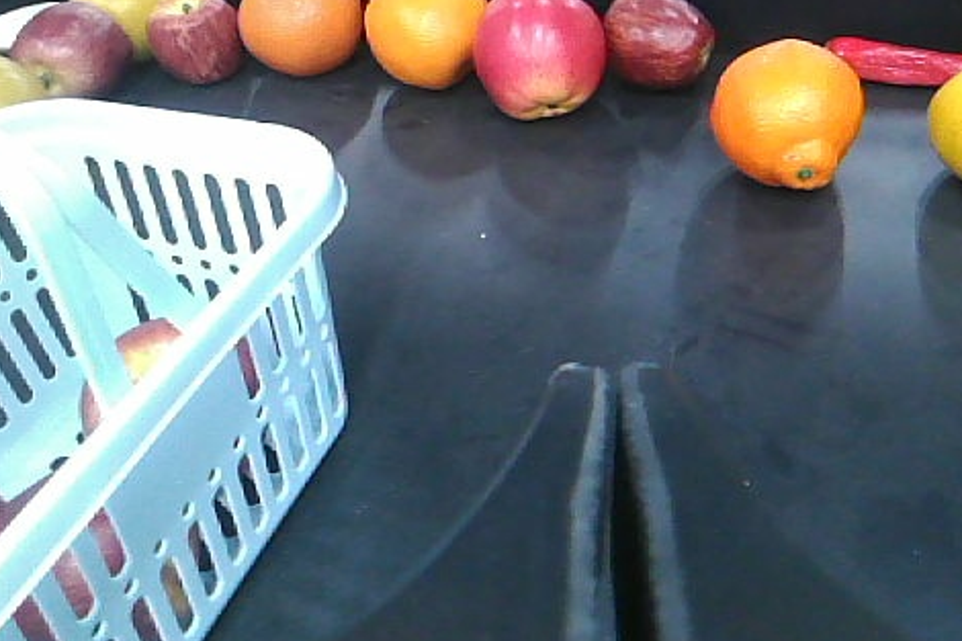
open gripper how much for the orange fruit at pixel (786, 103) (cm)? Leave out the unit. 8.7
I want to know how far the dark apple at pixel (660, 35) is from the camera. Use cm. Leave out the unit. 70.8
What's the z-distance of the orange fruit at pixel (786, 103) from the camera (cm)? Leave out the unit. 59.6
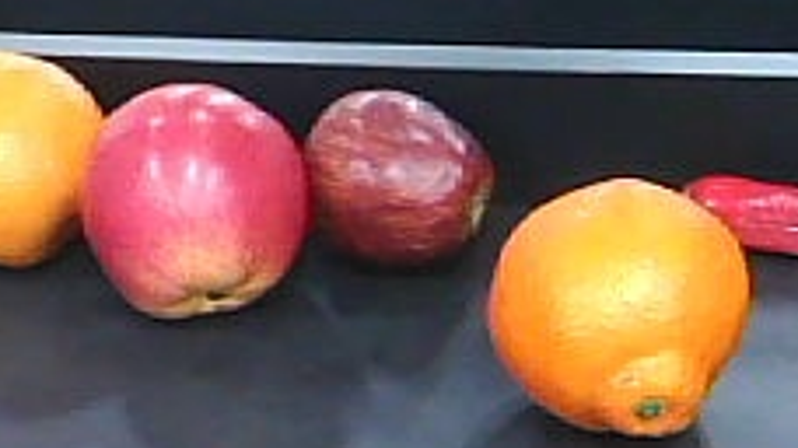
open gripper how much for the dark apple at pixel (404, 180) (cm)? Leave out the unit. 7.6
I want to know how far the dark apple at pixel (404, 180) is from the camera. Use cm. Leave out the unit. 70.6
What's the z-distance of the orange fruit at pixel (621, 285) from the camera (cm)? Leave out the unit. 59.5
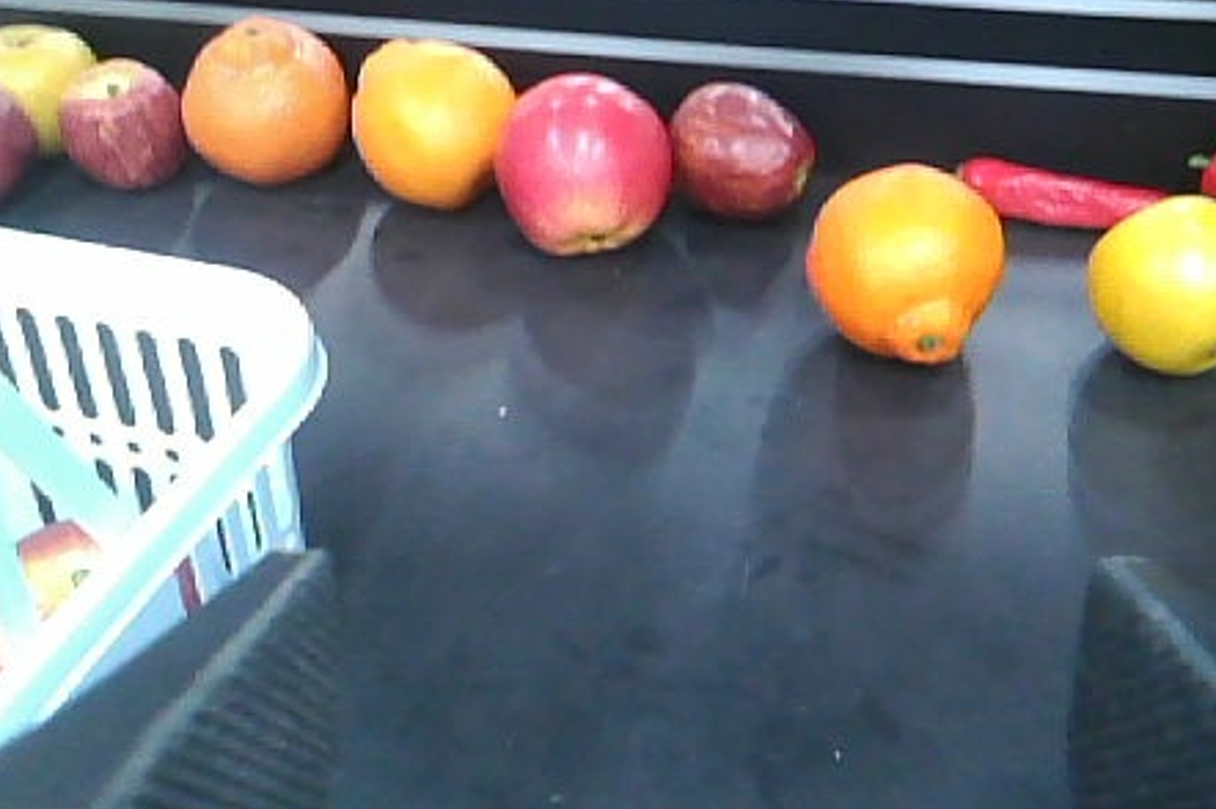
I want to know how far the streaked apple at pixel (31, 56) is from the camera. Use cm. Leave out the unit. 80.5
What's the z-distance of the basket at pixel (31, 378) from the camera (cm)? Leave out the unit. 50.5
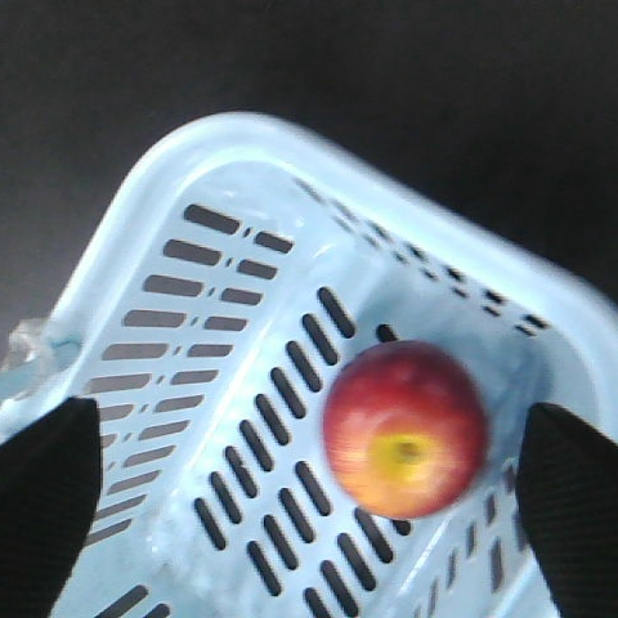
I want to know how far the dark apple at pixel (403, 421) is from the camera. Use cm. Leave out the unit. 28.0
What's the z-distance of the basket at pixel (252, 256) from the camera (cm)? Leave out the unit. 29.6
